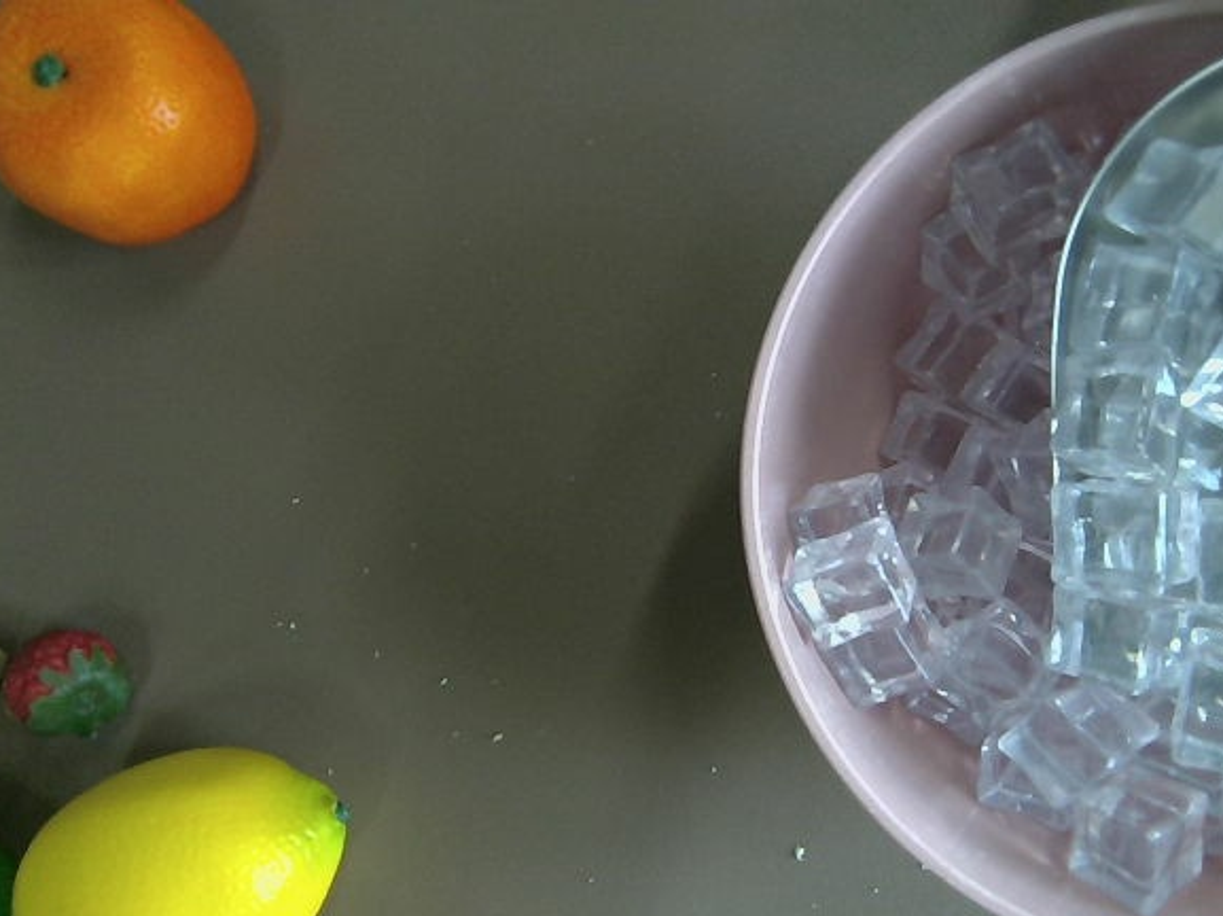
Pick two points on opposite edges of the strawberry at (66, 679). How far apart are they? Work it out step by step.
Real size ≈ 3.0 cm
Edge pixels: (66, 630), (66, 732)
Size in the image = 732 - 630 = 102 px
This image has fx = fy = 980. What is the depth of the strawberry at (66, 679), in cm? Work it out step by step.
Distance from the camera = focal length · real size / size in the image = 980 · 3.0 / 102 = 28.8 cm
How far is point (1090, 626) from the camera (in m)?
0.215
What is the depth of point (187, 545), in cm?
31.4
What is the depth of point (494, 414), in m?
0.309
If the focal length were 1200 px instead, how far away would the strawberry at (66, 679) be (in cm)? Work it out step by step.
Distance from the camera = focal length · real size / size in the image = 1200 · 3.0 / 102 = 35.3 cm
